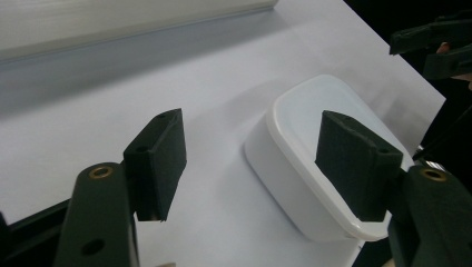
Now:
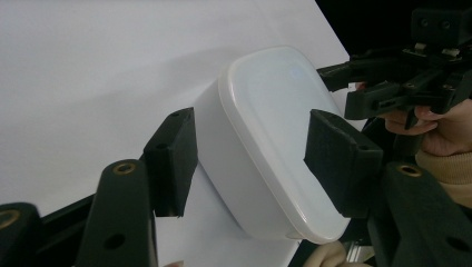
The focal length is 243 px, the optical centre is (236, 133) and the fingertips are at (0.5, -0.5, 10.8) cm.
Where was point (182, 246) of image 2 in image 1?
[237, 250]
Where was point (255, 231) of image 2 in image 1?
[312, 234]
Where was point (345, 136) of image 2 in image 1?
[363, 138]
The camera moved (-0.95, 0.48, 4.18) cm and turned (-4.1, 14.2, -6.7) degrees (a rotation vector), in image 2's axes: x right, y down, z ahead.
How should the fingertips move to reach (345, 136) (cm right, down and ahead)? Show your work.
Same point in image 1: (363, 138)
Lens distortion: small
Corrected for the turn = (363, 138) rotated by (4.1, -14.2, 6.7) degrees = (294, 131)
Disparity in x = 294 - 345 = -51 px
Pixels from centre = 294 - 236 = 58 px
Depth = (focal length * move right - pixels from centre * move ahead) / disparity = (243 * (-0.95) - 58 * 4.18) / (-51) = (-230.85 - 242.44) / (-51) = -473.29 / (-51) = 9.3 cm
Right of the camera = (x - centre x) * depth / focal length = (345 - 236) * 9.3 / 243 = 4.2 cm
Down from the camera = (y - centre y) * depth / focal length = (136 - 133) * 9.3 / 243 = 0.1 cm
From the fingertips = (right, down, depth) - fingertips = (4.2, 0.1, 9.3) - (0.5, -0.5, 10.8) = (3.7, 0.6, -1.5) cm
Between the fingers? maybe
